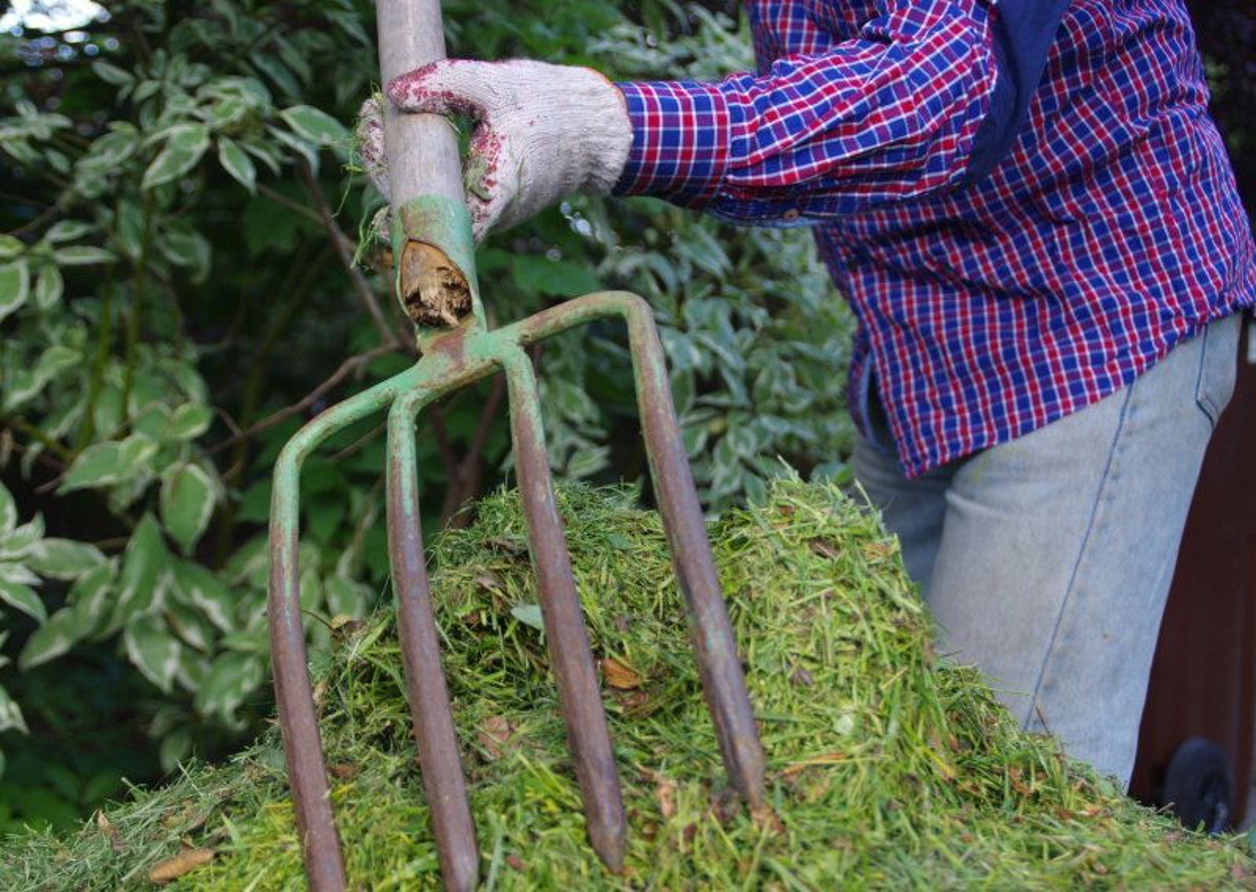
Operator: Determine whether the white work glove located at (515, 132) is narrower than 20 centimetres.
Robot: Yep
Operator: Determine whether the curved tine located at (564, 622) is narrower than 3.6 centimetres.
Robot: Yep
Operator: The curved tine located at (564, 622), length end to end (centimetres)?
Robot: 26.2 centimetres
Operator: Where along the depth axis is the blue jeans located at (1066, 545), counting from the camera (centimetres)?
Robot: 129.1 centimetres
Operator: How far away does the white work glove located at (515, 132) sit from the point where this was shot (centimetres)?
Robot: 109.5 centimetres
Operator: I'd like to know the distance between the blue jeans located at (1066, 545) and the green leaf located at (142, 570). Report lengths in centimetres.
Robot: 68.3 centimetres
